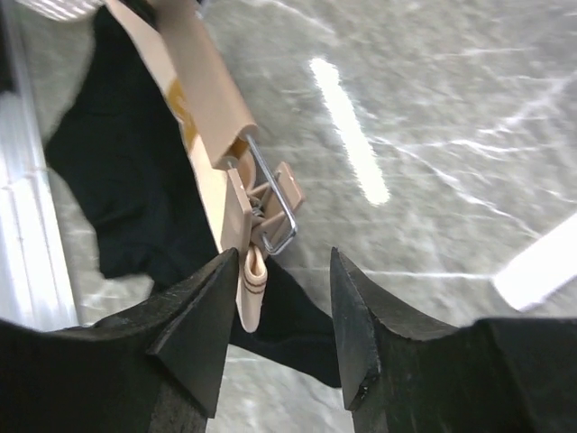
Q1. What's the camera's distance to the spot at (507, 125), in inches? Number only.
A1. 11.0

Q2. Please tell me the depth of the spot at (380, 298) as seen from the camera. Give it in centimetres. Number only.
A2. 9.3

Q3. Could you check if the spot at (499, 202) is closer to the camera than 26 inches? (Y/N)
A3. Y

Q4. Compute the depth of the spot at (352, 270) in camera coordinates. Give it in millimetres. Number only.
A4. 116

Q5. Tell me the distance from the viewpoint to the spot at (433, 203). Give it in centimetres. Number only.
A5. 28.3

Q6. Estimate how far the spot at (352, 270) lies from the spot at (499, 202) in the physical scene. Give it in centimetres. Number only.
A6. 21.3

